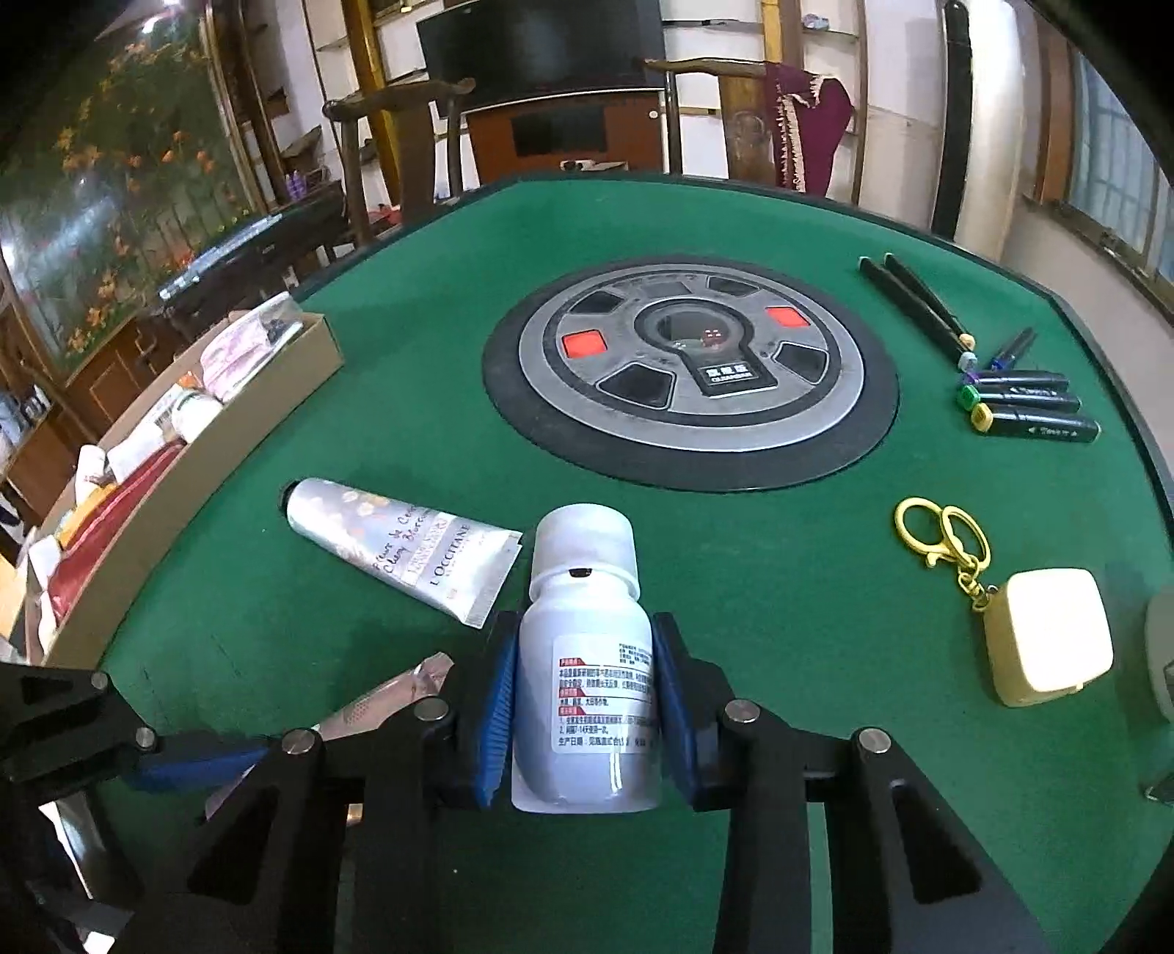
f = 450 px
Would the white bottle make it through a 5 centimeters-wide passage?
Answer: Yes
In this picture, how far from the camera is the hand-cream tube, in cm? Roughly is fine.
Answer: 15
